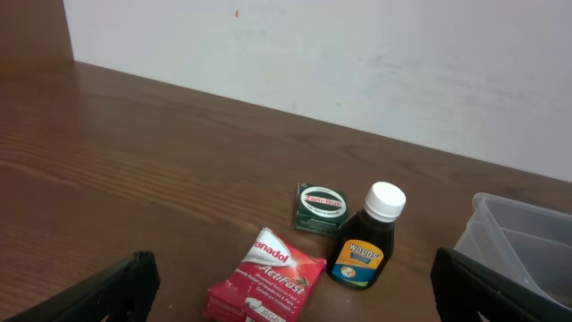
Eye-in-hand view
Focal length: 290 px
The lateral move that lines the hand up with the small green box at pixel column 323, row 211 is 4 cm to the right.
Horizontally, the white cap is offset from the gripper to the right.
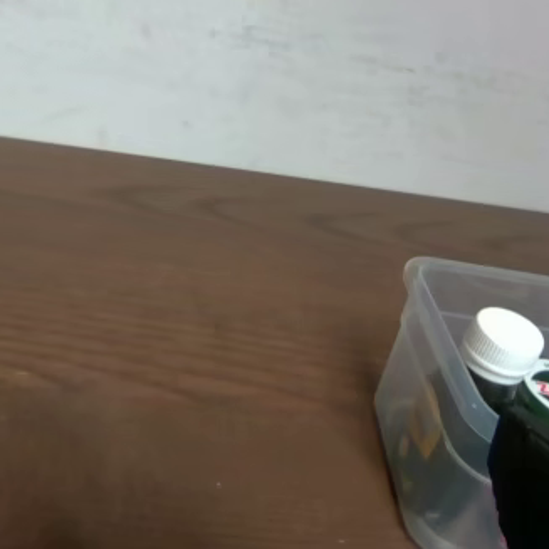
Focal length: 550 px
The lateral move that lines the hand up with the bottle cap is 12 cm to the right.
